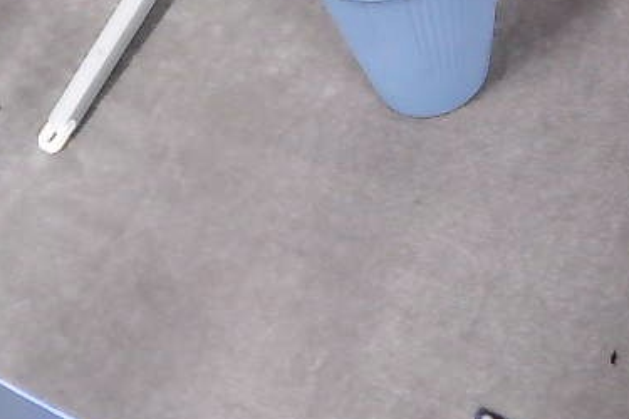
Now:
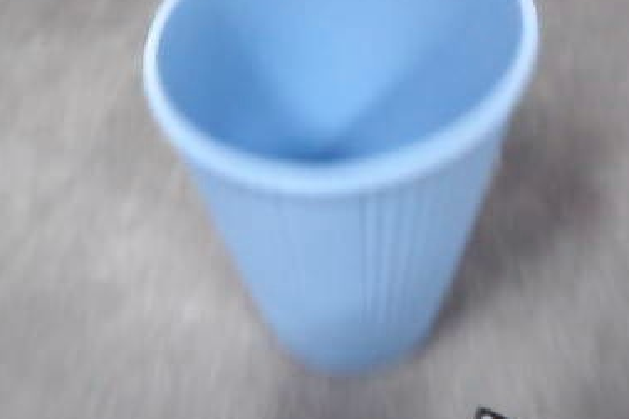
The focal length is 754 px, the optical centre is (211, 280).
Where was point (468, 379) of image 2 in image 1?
[502, 114]
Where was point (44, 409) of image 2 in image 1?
[243, 154]
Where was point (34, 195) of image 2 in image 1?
[226, 24]
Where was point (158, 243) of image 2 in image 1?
[308, 48]
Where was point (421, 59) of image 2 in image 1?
out of view
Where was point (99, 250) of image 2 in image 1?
[271, 56]
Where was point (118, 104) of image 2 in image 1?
out of view
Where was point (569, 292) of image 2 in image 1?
[576, 54]
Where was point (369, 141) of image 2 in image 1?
out of view
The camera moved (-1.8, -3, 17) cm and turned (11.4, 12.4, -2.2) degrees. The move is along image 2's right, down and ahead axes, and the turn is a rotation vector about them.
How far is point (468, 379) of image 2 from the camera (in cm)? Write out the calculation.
In image 1: (502, 114)
Lens distortion: small
With the camera's turn undone = (502, 114) rotated by (-11.4, -12.4, 2.2) degrees = (325, 279)
Parallax in x = 325 - 468 = -143 px
Pixels from centre = 325 - 211 = 114 px
Depth = (focal length × move right - pixels from centre × move ahead) / parallax = (754 × (-1.8) - 114 × 17) / (-143) = (-1357.2 - 1938) / (-143) = -3295.2 / (-143) = 23.0 cm
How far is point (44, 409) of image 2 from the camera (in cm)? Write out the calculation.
In image 1: (243, 154)
Lens distortion: small
With the camera's turn undone = (243, 154) rotated by (-11.4, -12.4, 2.2) degrees = (81, 303)
Parallax in y = 303 - 409 = -106 px
Pixels from centre = 303 - 280 = 23 px
Depth = (focal length × move down - pixels from centre × move ahead) / parallax = (754 × (-3) - 23 × 17) / (-106) = (-2262 - 391) / (-106) = -2653 / (-106) = 25.0 cm
